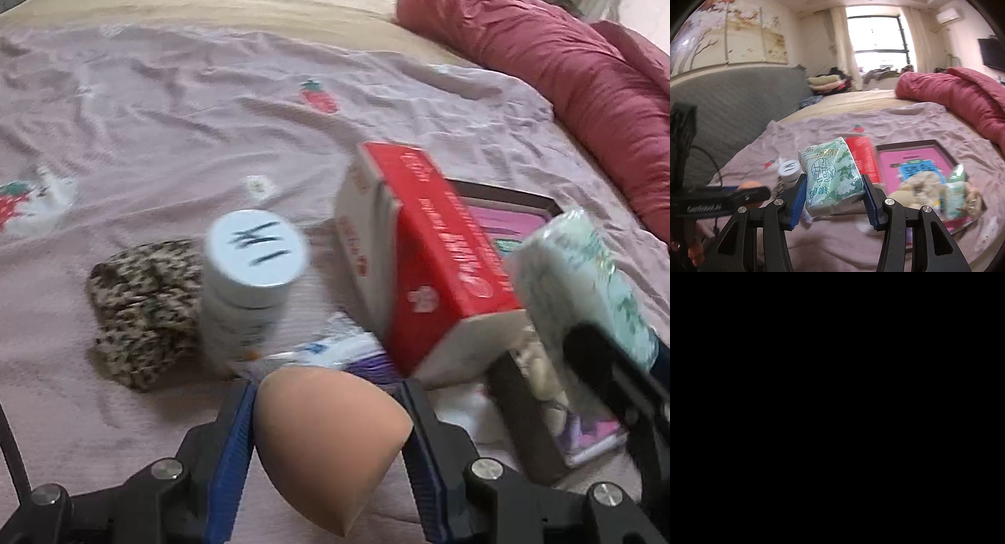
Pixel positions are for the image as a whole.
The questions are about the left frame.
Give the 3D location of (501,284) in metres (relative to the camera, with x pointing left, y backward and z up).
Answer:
(-0.106, -0.252, -0.008)

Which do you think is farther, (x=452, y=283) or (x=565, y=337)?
(x=452, y=283)

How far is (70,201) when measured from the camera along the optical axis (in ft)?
0.980

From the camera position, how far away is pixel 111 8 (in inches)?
25.12

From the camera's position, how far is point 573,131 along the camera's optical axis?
0.871 m

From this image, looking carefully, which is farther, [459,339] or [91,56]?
[91,56]

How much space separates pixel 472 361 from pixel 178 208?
25.5 cm

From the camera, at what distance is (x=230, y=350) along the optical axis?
224mm

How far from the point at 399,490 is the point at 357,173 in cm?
23.4

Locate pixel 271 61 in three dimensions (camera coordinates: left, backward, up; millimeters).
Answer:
(96, -577, 323)

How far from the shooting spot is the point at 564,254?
131mm

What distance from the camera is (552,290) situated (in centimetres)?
13.3

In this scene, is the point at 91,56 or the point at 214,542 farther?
the point at 91,56

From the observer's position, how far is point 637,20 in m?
1.962

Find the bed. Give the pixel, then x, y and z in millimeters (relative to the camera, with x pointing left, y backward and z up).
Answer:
(130, 111), at (234, -414, 186)

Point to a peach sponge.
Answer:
[328,444]

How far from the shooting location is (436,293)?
0.797 ft

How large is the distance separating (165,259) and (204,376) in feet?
0.273

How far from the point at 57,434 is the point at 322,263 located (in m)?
0.237
